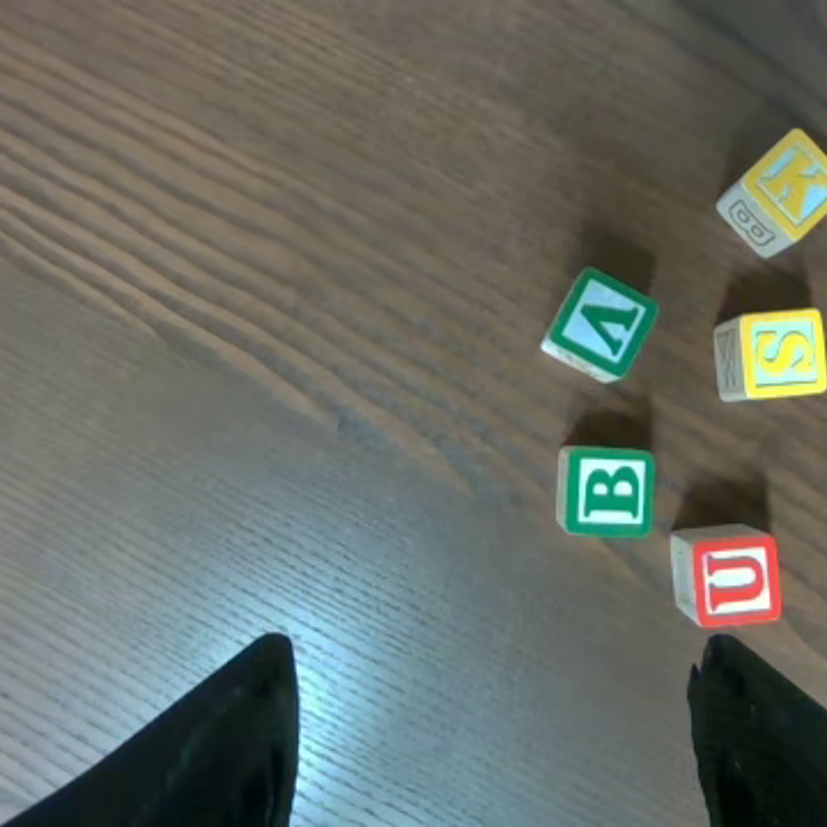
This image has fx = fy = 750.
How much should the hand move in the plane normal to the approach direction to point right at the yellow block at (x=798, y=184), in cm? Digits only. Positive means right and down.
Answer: (11.0, -2.9)
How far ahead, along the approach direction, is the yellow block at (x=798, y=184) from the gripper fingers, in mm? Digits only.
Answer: 203
